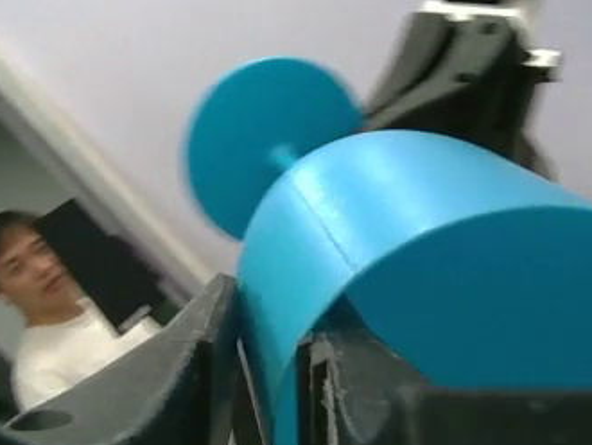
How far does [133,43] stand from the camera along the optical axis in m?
0.848

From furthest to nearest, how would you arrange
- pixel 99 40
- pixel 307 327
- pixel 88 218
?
pixel 88 218, pixel 99 40, pixel 307 327

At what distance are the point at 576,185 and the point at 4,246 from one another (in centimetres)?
112.6

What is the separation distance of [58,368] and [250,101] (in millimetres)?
1270

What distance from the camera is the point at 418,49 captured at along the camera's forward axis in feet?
1.099

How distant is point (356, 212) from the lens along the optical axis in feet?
0.423

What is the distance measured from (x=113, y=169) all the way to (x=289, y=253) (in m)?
0.811

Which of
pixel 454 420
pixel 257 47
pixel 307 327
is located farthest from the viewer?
pixel 257 47

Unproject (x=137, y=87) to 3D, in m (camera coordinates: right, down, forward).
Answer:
(-0.195, -0.166, 0.864)

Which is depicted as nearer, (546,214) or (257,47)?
(546,214)

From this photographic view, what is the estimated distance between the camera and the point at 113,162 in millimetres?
906

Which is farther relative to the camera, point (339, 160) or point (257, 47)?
point (257, 47)

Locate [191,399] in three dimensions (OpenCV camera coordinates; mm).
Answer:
(-12, 20, 80)

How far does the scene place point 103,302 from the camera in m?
1.017

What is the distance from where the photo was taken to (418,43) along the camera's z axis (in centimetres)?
33.7

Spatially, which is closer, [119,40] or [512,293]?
[512,293]

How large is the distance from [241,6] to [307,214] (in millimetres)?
701

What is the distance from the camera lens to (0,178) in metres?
3.892

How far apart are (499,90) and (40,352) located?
131.9cm

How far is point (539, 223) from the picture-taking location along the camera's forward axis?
113 mm

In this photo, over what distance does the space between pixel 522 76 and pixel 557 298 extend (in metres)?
0.244

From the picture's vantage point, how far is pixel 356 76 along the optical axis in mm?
780

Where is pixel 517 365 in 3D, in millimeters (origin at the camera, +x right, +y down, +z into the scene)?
(38, 24, 121)
